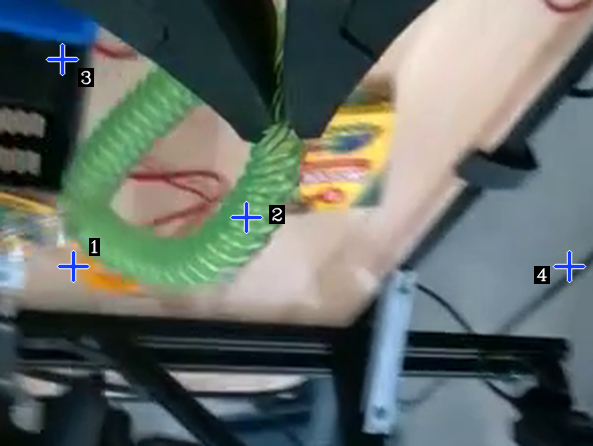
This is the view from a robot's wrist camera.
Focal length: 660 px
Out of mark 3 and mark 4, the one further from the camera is mark 4.
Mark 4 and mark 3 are 229.2 centimetres apart.
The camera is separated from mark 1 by 51.8 centimetres.
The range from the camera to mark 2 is 10.7 centimetres.
